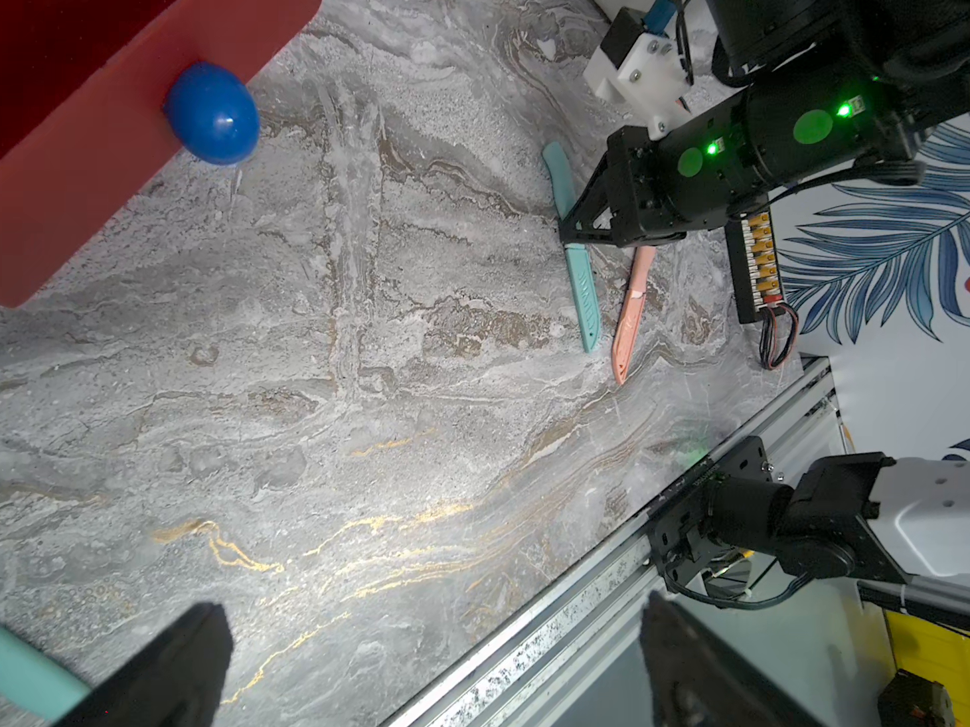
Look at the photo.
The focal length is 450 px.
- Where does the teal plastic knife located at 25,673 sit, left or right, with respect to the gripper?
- left
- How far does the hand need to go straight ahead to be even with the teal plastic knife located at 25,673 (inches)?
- 3 inches
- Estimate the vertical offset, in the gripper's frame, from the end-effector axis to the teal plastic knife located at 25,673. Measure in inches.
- down 5 inches
